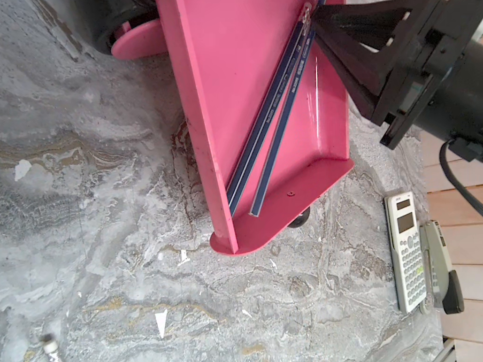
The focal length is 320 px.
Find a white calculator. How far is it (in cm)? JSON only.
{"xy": [401, 203], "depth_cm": 48.9}
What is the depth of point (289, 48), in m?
0.253
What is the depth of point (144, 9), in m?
0.177
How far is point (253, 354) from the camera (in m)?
0.291
